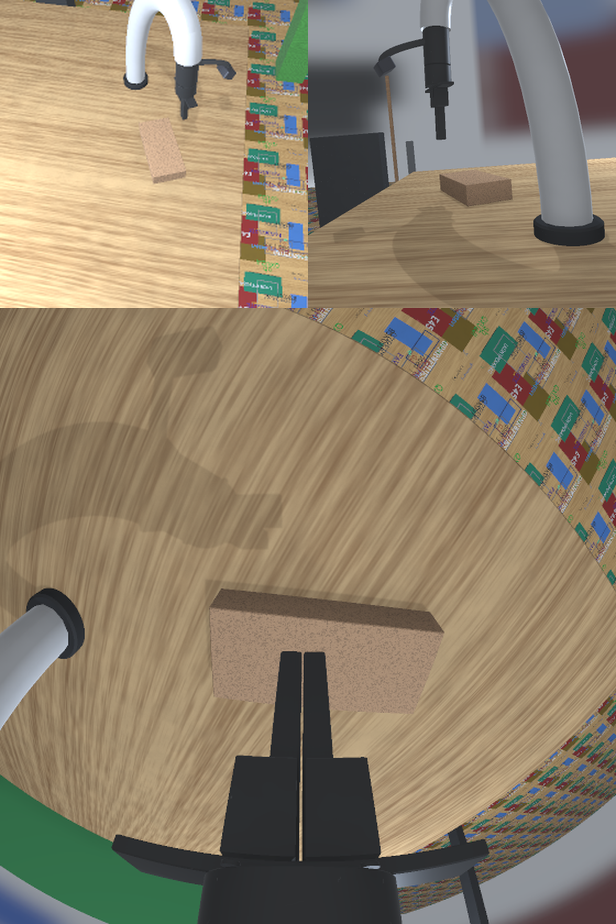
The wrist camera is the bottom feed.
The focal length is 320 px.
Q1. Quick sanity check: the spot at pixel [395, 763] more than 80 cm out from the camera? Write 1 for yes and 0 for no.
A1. 0

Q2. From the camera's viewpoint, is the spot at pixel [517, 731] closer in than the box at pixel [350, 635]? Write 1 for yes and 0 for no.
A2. 0

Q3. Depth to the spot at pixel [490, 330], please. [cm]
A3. 57.7 cm

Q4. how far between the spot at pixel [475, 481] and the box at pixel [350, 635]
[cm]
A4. 18.1 cm

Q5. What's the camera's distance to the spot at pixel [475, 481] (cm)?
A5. 24.4 cm

